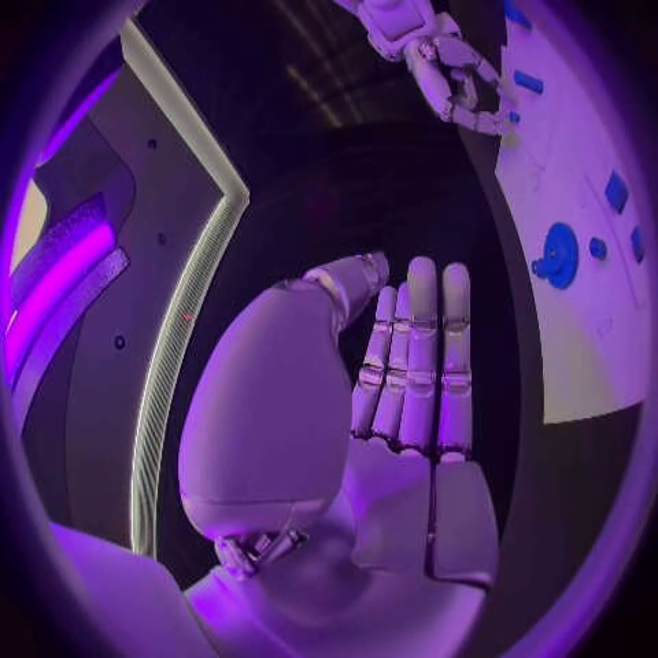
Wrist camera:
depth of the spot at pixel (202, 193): 4 ft
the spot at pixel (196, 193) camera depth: 4 ft
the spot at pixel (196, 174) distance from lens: 4 ft
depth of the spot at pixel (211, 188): 5 ft
